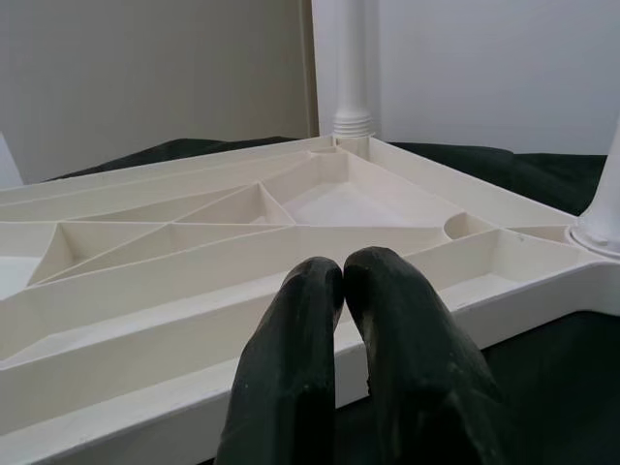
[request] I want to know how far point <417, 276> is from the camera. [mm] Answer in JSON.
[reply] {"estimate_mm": 78}
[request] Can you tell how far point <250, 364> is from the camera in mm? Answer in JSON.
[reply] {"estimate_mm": 66}
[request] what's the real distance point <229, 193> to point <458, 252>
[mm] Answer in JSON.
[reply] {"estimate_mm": 175}
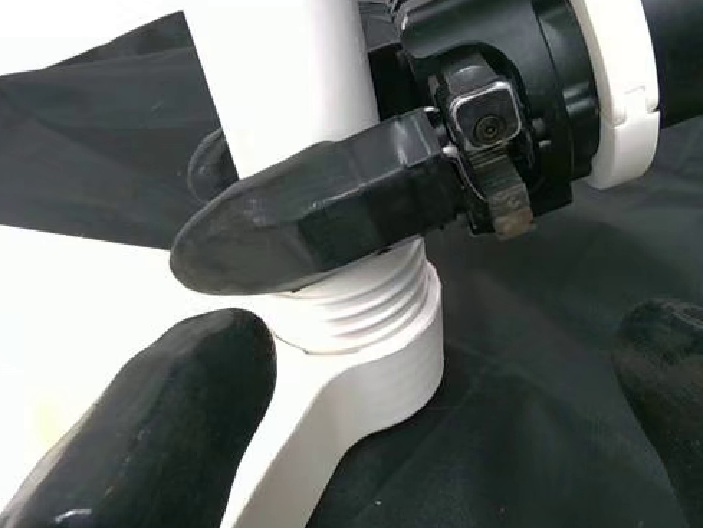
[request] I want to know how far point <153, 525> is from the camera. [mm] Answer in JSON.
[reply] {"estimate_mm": 61}
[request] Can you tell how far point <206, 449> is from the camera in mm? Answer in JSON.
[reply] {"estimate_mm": 73}
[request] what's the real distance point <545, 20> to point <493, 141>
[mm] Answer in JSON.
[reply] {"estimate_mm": 26}
